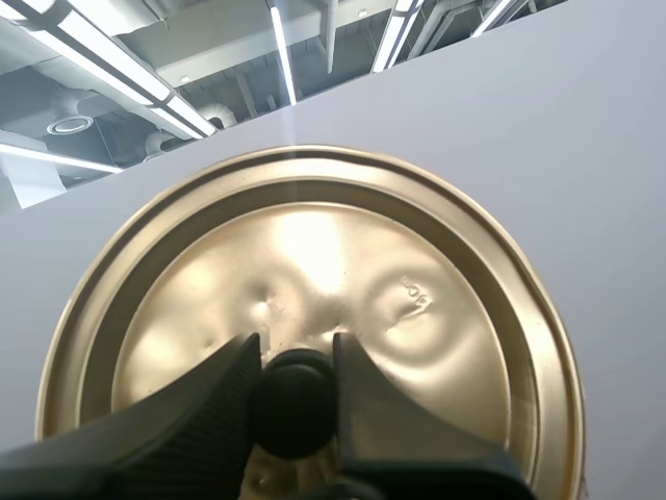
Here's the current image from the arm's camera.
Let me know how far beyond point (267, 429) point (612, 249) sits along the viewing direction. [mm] 220
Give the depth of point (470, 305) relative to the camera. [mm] 140
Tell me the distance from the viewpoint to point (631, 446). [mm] 320
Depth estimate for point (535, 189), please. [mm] 343
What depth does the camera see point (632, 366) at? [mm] 321
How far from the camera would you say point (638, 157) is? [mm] 344
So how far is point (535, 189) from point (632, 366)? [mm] 161
